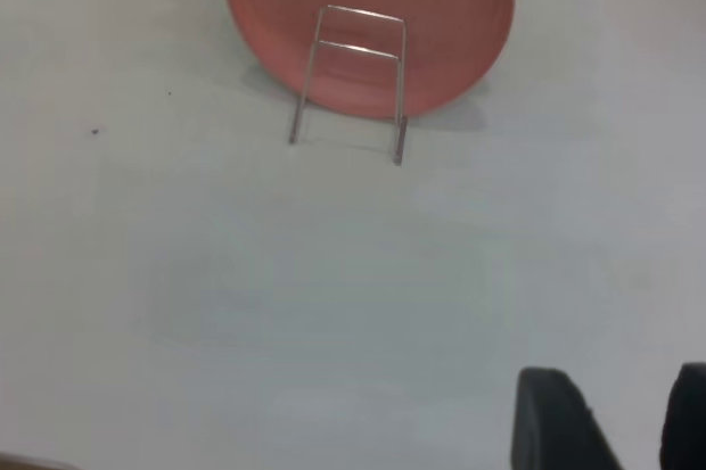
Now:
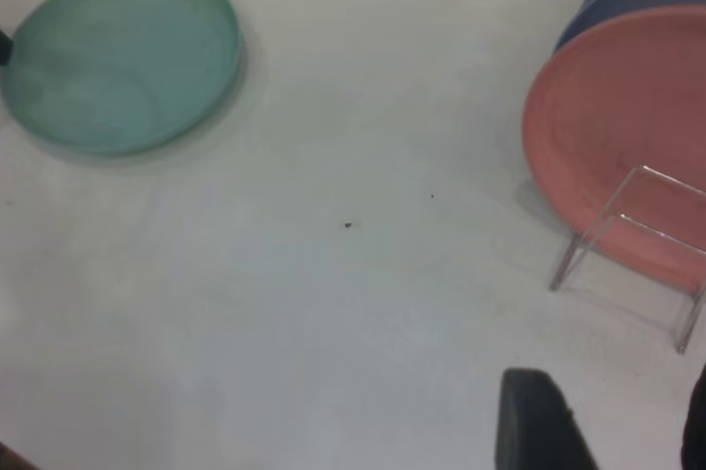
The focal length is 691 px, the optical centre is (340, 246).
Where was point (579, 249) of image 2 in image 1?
[304, 110]
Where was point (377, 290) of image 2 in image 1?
[140, 179]
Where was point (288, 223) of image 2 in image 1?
[35, 142]
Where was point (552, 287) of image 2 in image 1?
[291, 140]
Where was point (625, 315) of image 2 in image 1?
[352, 149]
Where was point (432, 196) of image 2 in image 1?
[169, 93]
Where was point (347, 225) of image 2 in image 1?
[94, 132]
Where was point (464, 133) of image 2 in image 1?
[184, 39]
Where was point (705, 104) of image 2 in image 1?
out of view
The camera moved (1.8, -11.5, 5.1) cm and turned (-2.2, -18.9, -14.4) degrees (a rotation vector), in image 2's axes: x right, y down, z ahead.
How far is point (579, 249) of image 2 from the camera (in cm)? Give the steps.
Match in image 1: (304, 110)
Lens distortion: small
Corrected for the turn = (304, 110) rotated by (2.2, 18.9, 14.4) degrees = (577, 100)
Shift in y = 100 - 249 = -149 px
Pixels from centre = 100 - 246 = -146 px
Depth = (focal length × move down - pixels from centre × move ahead) / shift = (691 × (-11.5) - (-146) × 5.1) / (-149) = (-7946.5 - (-744.6)) / (-149) = -7201.9 / (-149) = 48.3 cm
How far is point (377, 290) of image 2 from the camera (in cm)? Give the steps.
Match in image 1: (140, 179)
Lens distortion: small
Corrected for the turn = (140, 179) rotated by (2.2, 18.9, 14.4) degrees = (396, 137)
Shift in y = 137 - 290 = -153 px
Pixels from centre = 137 - 246 = -109 px
Depth = (focal length × move down - pixels from centre × move ahead) / shift = (691 × (-11.5) - (-109) × 5.1) / (-153) = (-7946.5 - (-555.9)) / (-153) = -7390.6 / (-153) = 48.3 cm
